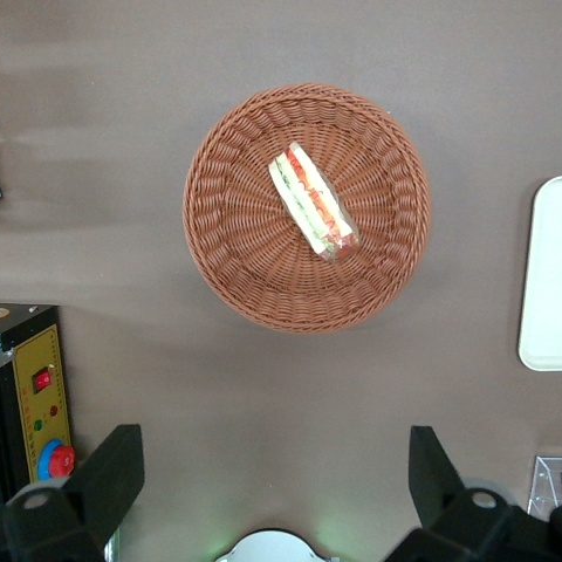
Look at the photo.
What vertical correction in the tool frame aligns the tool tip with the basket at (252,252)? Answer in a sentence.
The end-effector-frame vertical offset from the gripper line to the basket comes out to 0.025 m up.
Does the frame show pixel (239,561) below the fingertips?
Yes.
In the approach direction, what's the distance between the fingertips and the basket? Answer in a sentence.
The approach depth from the fingertips to the basket is about 0.439 m.
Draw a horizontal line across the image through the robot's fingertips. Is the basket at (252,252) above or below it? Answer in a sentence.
In the image, the basket at (252,252) is above the robot's fingertips.
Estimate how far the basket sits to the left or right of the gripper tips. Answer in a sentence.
For the fingers to line up with the basket, the hand should shift 0.065 m to the left.
